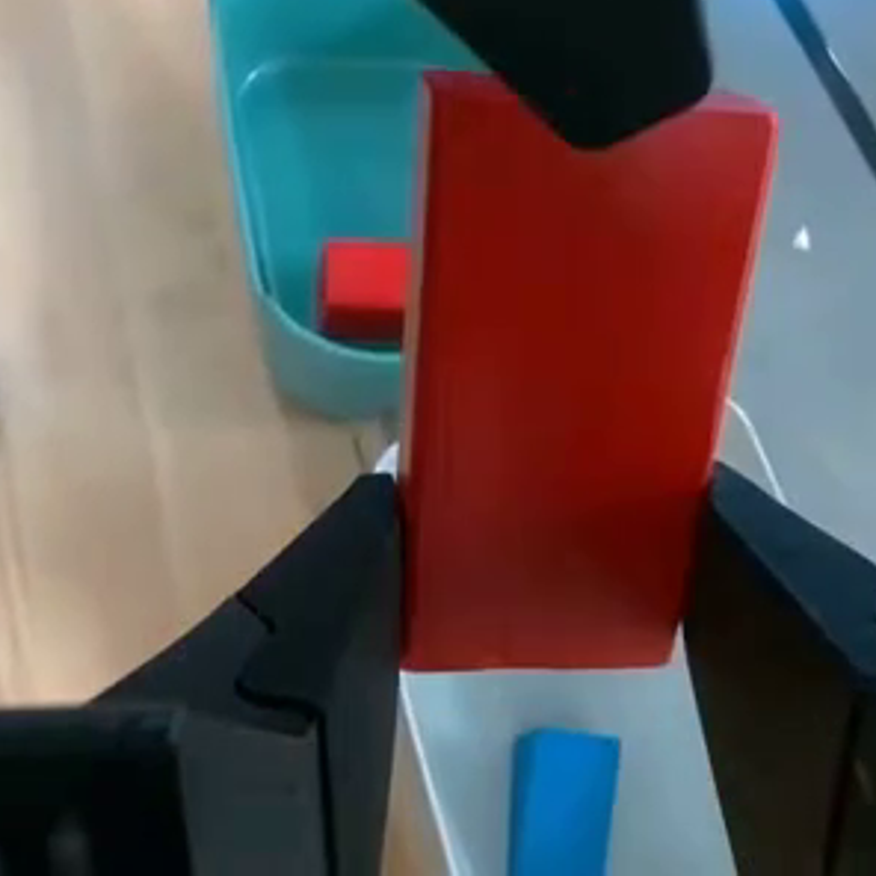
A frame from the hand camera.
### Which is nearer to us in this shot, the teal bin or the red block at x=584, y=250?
The red block

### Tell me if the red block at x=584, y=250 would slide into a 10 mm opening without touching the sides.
Nope

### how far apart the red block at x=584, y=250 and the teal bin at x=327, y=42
383 mm

